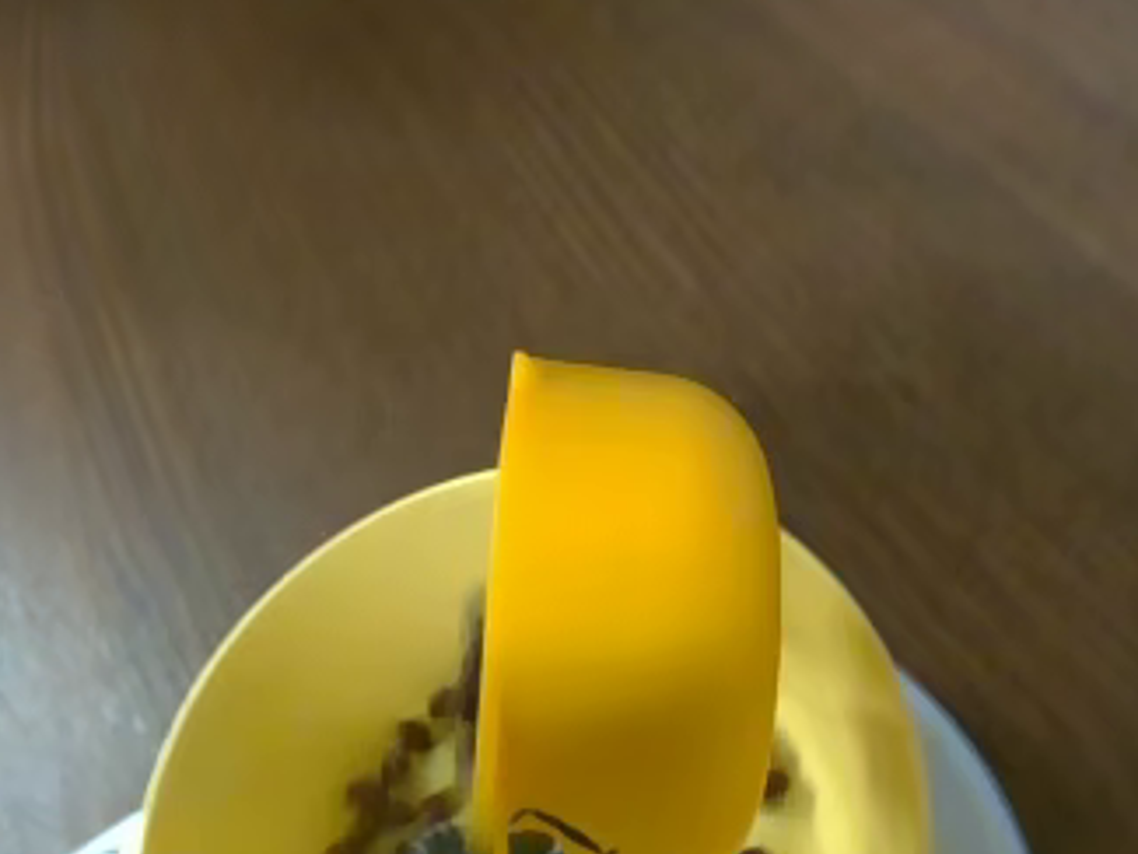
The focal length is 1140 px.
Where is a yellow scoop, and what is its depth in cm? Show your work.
Position in the image: (635, 526)
Edge pixels: (487, 623), (780, 653)
Size in the image = sqrt((780 - 487)^2 + (653 - 623)^2) = 295 px
Actual size ≈ 3.0 cm
Distance = focal length * actual size / size in the image = 1140 * 3.0 / 295 = 11.6 cm
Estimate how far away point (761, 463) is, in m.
0.125
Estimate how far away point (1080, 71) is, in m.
0.333
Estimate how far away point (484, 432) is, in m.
0.323
